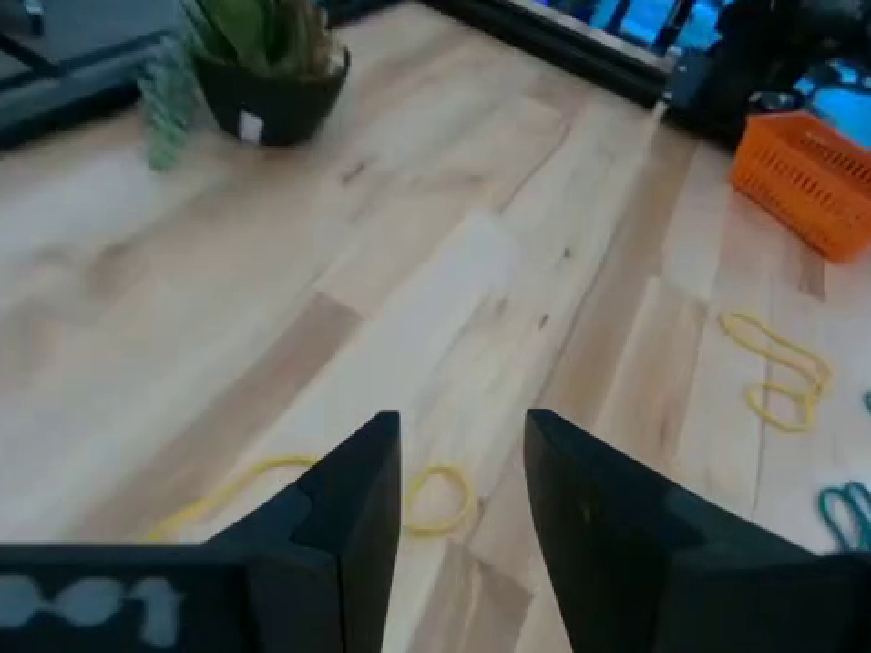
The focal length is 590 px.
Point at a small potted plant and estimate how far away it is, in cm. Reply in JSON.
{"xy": [256, 51], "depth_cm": 33.8}
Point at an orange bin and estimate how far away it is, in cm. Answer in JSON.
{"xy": [842, 197], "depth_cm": 47.7}
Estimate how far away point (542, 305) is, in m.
0.36
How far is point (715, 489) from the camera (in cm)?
30.0
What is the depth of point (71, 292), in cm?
28.1
